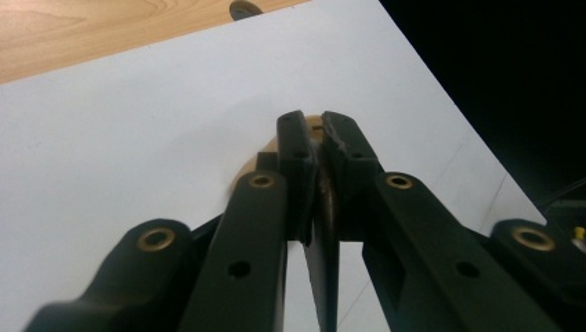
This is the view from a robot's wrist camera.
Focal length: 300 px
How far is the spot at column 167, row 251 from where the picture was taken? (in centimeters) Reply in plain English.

The range from the camera to the spot at column 167, row 251 is 6.0 cm.

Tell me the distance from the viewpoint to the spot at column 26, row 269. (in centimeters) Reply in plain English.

The spot at column 26, row 269 sits 17.7 cm from the camera.

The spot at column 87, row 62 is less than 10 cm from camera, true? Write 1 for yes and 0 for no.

0

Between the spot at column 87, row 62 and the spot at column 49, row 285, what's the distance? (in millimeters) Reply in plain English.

The segment joining the spot at column 87, row 62 and the spot at column 49, row 285 has a length of 165 mm.

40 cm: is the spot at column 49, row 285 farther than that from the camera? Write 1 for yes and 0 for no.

0

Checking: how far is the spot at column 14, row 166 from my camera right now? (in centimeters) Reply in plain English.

The distance between the lens and the spot at column 14, row 166 is 19.1 cm.

